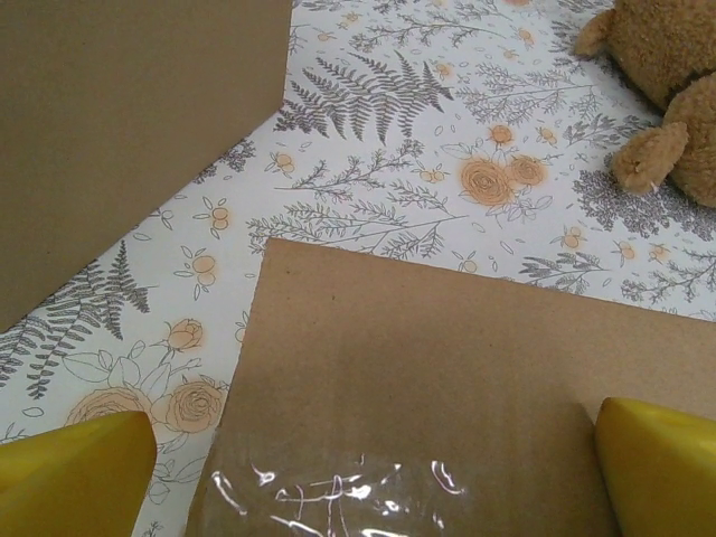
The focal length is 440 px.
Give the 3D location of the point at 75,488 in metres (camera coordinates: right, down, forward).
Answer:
(-0.048, 0.036, 0.072)

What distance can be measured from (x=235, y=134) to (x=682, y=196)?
0.374m

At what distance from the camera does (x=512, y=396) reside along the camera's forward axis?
3.96 inches

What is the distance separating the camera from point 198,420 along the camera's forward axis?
0.226 meters

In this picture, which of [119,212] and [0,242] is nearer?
[0,242]

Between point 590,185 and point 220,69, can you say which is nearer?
point 220,69

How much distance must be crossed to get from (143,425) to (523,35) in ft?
1.585

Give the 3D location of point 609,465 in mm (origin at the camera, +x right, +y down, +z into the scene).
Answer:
(51, 40, 89)

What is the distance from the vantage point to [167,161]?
25.1 cm

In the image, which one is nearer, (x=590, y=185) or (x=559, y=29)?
(x=590, y=185)

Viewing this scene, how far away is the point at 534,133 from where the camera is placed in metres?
0.372

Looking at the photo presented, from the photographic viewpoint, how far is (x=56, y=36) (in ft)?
0.493

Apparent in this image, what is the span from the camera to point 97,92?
17.9 cm

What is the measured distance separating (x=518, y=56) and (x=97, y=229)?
15.44 inches

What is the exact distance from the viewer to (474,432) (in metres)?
0.093

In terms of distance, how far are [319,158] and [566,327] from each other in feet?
0.777

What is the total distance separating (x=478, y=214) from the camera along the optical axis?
1.056 ft

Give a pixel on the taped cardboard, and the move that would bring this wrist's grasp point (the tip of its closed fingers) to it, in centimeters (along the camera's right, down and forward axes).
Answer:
(448, 359), offset (1.9, -1.3, 1.1)
